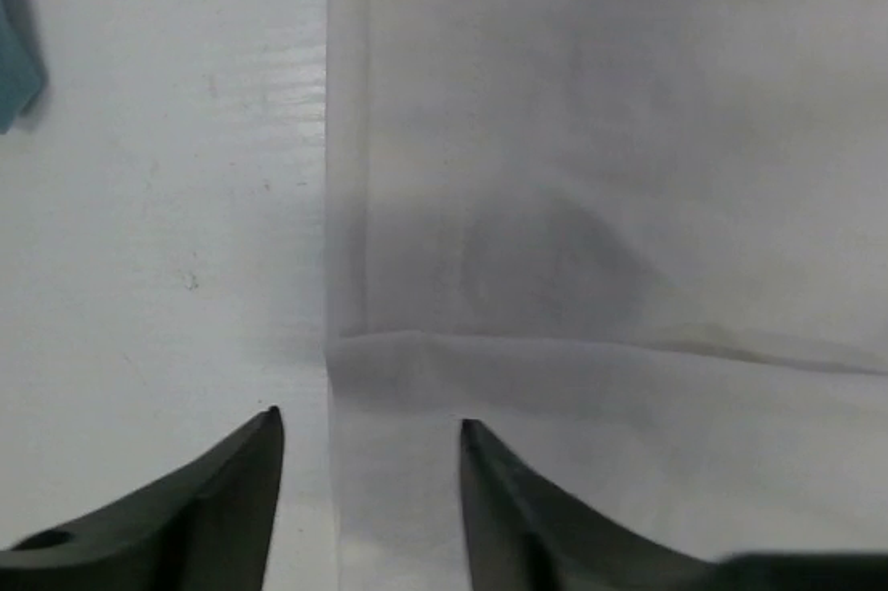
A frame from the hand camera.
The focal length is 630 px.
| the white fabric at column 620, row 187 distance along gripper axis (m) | 0.049 |
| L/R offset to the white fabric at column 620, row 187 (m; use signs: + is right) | 0.060 |
